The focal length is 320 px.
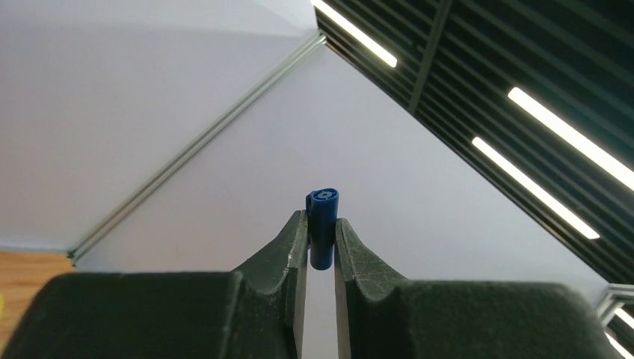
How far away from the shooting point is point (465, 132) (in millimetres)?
2348

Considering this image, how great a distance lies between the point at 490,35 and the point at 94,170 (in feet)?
5.941

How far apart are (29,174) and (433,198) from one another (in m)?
0.894

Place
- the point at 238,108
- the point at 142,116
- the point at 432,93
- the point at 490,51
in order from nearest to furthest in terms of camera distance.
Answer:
1. the point at 142,116
2. the point at 238,108
3. the point at 490,51
4. the point at 432,93

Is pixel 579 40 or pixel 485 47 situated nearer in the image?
pixel 579 40

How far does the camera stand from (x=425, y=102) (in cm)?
246.1

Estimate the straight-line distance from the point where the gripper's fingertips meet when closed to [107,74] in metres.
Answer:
0.664

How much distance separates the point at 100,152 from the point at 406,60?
209.5 cm

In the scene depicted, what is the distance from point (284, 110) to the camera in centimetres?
94.9

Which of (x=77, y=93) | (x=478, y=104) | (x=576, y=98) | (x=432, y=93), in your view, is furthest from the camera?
(x=432, y=93)

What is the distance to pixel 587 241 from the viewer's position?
2.129 metres

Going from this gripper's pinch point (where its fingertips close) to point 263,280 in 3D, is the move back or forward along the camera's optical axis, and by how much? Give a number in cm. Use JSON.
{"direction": "back", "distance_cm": 7.5}

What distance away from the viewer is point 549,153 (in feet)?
6.108

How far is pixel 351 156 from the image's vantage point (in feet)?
2.917

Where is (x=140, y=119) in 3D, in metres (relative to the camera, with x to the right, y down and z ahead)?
(-0.427, -0.149, 0.751)

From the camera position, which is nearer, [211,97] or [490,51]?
[211,97]

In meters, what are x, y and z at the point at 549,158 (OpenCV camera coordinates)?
(1.341, -0.146, 1.885)

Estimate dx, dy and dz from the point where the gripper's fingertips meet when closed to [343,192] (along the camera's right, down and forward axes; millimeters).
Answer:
(56, 8, 717)

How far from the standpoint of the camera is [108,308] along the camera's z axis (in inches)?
1.27

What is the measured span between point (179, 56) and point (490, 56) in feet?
5.412

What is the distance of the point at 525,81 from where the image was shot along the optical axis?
5.450 ft

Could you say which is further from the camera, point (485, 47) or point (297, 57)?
point (485, 47)

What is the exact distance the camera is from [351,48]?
8.964 ft

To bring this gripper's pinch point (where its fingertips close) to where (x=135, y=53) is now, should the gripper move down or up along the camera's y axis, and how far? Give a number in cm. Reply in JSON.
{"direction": "up", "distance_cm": 27.3}

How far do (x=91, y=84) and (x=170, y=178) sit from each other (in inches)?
14.56

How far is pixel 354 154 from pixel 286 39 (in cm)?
39.1

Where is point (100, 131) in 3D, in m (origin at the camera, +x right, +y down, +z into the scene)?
(-0.481, -0.112, 0.692)
